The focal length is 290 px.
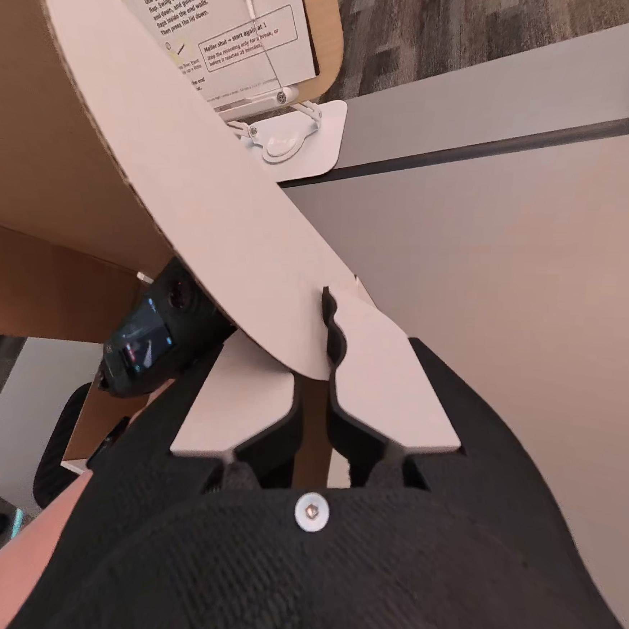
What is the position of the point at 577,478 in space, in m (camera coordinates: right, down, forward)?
(0.216, 0.135, 0.239)

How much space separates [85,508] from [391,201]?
423 millimetres

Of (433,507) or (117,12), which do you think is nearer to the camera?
(433,507)

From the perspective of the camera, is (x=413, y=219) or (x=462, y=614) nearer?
(x=462, y=614)

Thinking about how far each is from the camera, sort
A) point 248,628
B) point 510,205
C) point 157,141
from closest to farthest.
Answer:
1. point 248,628
2. point 157,141
3. point 510,205

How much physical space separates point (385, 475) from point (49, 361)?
752 mm

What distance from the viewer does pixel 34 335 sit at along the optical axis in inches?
11.48

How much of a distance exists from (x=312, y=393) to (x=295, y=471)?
4.7 centimetres

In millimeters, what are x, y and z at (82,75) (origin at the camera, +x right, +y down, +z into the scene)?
(-48, -49, 60)

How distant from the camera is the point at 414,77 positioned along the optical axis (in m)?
1.457

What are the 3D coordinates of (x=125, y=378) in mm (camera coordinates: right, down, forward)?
(-108, 36, 167)

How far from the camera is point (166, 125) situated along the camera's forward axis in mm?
81

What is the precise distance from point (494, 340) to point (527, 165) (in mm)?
223

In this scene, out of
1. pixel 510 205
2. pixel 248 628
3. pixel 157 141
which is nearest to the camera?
pixel 248 628

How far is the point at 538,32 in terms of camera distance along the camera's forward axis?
1.254 m

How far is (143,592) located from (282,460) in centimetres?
3.8

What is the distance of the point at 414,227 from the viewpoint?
1.226 ft

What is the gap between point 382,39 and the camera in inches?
65.58

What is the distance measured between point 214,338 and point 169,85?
10.4cm

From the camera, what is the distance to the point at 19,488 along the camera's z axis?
1.603ft

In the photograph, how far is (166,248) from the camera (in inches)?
11.01

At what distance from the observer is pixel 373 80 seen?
1569 millimetres
